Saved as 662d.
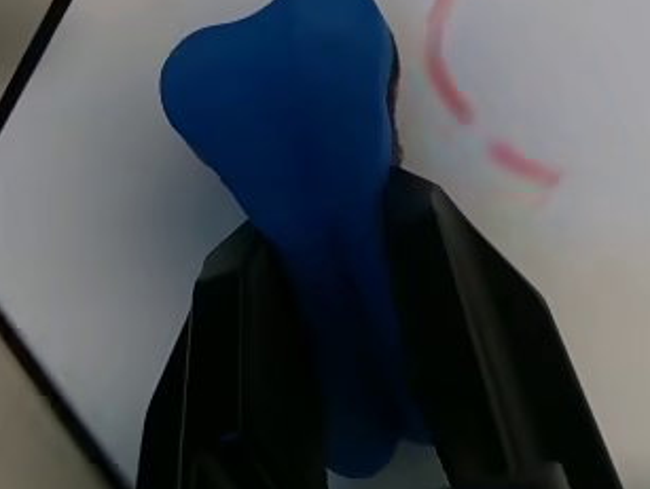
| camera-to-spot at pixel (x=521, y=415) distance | 84 mm |
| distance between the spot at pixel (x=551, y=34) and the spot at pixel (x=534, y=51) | 4 mm |
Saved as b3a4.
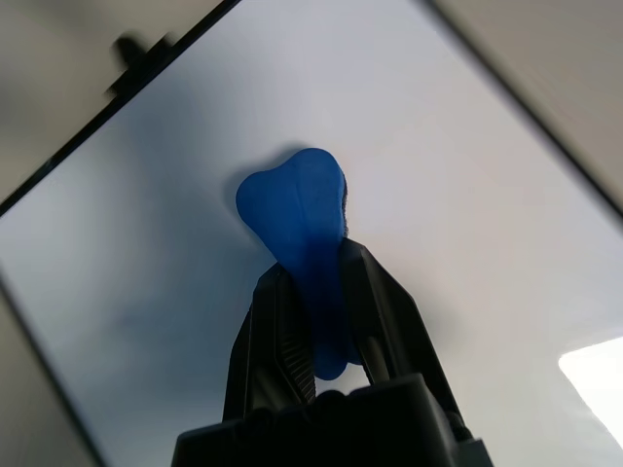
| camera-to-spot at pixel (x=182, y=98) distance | 156 mm |
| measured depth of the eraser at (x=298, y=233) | 121 mm |
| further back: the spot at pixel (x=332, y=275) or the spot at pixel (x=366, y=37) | the spot at pixel (x=366, y=37) |
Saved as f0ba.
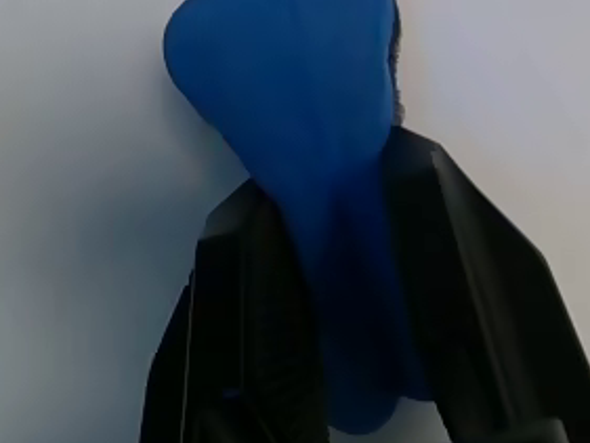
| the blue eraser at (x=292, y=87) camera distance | 124 mm |
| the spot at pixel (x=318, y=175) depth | 122 mm |
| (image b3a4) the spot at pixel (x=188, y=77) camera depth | 155 mm |
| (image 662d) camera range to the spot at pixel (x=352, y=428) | 131 mm |
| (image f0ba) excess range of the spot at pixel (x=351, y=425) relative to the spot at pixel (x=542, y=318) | 41 mm |
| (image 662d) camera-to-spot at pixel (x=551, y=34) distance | 134 mm |
